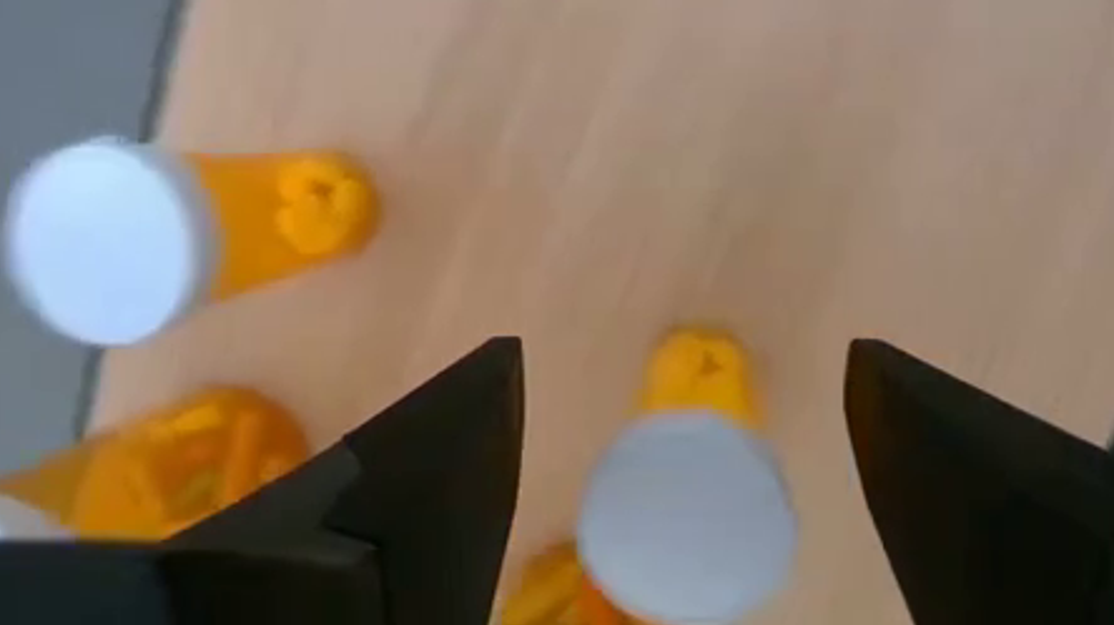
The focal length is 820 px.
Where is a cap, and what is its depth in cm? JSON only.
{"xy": [109, 229], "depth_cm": 10.0}
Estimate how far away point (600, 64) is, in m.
0.150
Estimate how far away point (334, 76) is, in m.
0.157
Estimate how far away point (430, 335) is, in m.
0.161
